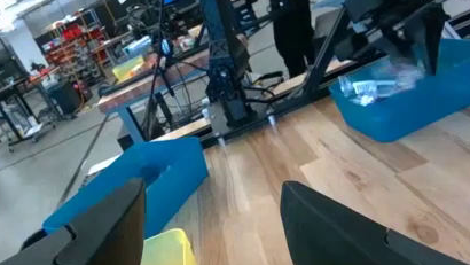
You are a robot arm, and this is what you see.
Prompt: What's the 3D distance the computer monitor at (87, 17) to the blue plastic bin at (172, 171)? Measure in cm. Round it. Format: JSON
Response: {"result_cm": 516}

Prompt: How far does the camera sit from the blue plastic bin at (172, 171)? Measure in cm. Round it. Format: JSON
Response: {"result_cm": 59}

